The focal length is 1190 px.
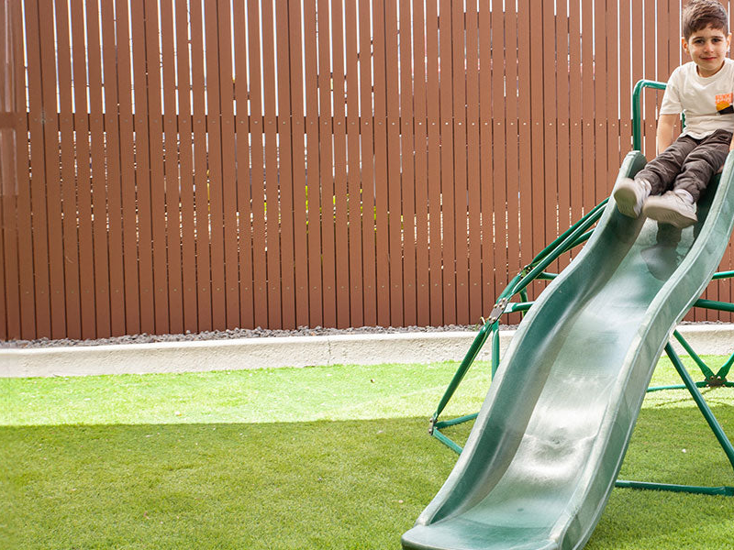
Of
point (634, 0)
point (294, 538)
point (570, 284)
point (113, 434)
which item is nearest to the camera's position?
point (294, 538)

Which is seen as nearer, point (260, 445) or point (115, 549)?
point (115, 549)

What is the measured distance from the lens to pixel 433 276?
8.79 meters

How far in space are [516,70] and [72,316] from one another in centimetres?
355

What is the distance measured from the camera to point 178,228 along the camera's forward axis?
874 cm

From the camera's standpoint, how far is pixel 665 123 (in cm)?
546

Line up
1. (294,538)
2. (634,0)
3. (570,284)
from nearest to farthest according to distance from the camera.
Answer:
(294,538), (570,284), (634,0)

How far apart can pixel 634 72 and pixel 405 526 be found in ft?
18.0

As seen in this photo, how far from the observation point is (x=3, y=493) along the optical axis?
4.55 m

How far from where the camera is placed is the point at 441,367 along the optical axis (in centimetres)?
764

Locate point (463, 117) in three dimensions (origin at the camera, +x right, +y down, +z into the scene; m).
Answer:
(0.71, -1.14, 8.67)

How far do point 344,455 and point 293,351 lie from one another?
293cm

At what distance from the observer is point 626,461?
469 cm

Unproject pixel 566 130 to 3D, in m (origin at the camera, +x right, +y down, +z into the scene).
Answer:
(1.46, -1.06, 8.62)

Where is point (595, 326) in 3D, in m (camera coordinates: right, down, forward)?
(0.85, 0.19, 4.39)

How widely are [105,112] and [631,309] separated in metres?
5.19

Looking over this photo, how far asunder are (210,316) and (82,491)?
4.27 meters

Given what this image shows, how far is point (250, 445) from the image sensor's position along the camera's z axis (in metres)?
5.22

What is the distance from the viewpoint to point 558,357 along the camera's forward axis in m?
4.34

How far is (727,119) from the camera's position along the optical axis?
5.22 meters

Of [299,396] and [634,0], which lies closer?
[299,396]

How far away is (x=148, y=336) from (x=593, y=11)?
390 centimetres

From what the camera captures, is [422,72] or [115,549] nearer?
[115,549]
